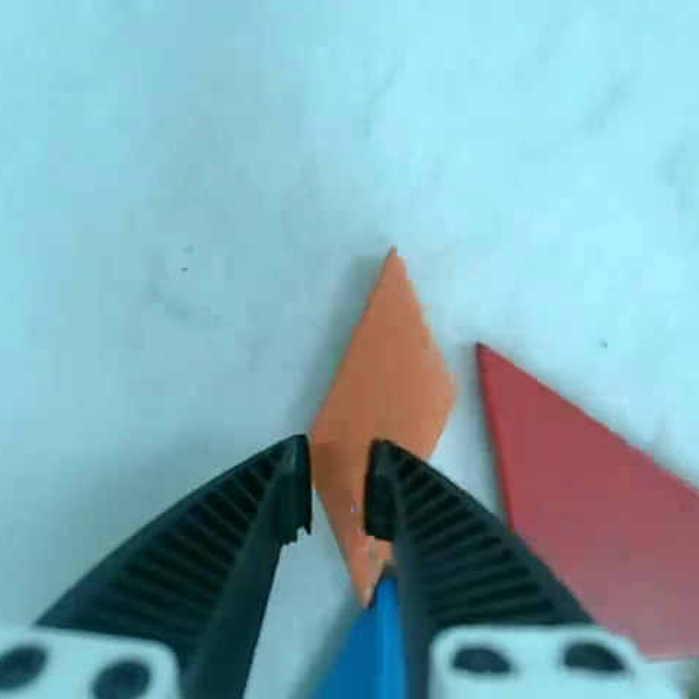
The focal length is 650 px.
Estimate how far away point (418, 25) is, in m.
0.142
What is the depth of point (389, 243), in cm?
14.5
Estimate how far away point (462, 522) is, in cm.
10.1
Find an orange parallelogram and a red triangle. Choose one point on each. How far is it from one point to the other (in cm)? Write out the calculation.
Orange parallelogram: at (386, 366), depth ≈ 14.6 cm
Red triangle: at (605, 510), depth ≈ 13.5 cm
Offset in the image plane ≈ 5.3 cm
Depth offset = 14.6 − 13.5 = 1.1 cm
Distance = √(offset in the image plane² + depth offset²) = √(5.3² + 1.1²) = 5.4 cm
